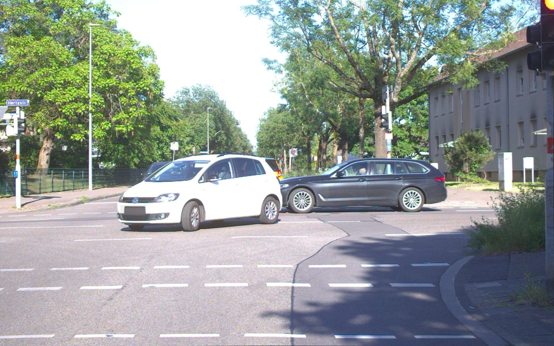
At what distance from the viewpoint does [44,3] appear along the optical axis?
56112mm

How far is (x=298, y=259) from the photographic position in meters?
14.5

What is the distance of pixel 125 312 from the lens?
9.51m

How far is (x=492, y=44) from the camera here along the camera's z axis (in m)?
37.6

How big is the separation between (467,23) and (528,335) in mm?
34376

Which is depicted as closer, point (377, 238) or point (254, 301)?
point (254, 301)

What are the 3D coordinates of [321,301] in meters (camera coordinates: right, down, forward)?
(0.48, 1.37, 10.36)

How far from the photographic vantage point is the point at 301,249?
15.8 meters

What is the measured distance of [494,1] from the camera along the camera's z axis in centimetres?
4102

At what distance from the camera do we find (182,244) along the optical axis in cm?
1689

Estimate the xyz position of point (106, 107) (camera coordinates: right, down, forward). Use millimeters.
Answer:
(-9038, -3297, 53093)

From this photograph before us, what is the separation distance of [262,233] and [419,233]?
3090 millimetres

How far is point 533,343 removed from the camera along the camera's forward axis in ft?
26.4

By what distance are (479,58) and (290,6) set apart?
834cm

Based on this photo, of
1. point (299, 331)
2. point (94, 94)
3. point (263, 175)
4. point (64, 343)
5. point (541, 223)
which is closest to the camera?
point (64, 343)

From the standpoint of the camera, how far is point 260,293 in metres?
11.0

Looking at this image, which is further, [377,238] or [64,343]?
[377,238]

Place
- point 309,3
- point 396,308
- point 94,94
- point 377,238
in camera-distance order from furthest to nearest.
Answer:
1. point 94,94
2. point 309,3
3. point 377,238
4. point 396,308

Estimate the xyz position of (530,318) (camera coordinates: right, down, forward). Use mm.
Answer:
(2347, 1358, 9084)

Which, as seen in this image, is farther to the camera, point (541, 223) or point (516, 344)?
point (541, 223)

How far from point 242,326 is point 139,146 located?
5916cm

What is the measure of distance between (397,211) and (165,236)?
958 centimetres

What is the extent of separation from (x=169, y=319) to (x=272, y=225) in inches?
511
